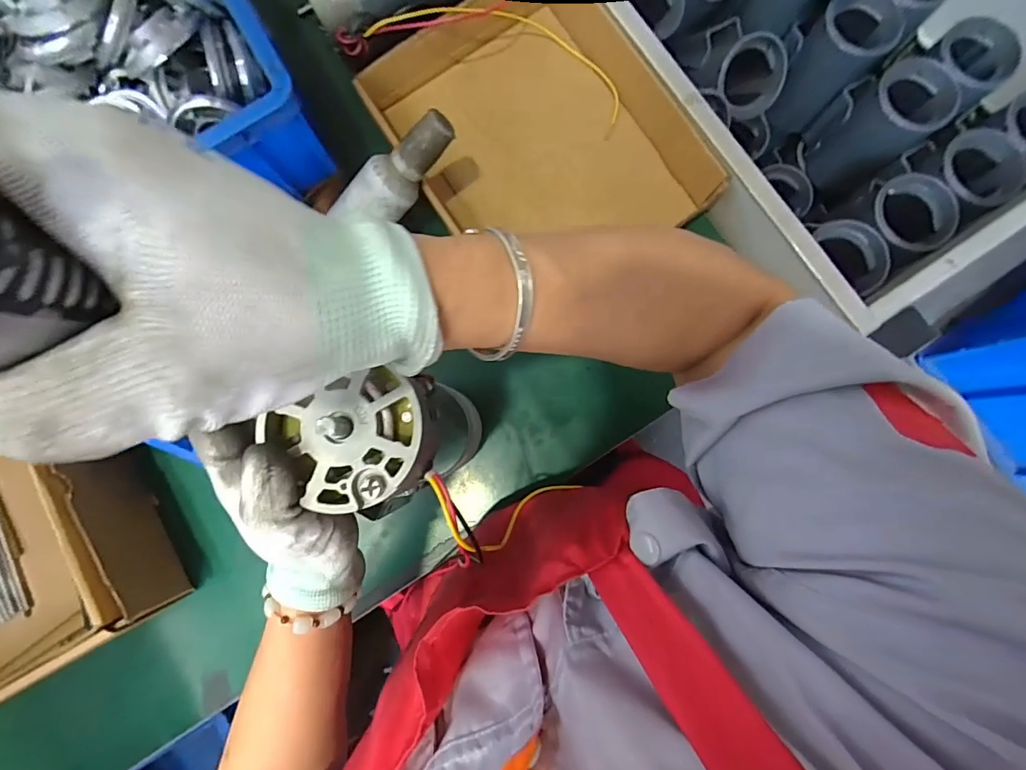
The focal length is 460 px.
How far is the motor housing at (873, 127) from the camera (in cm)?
53.2
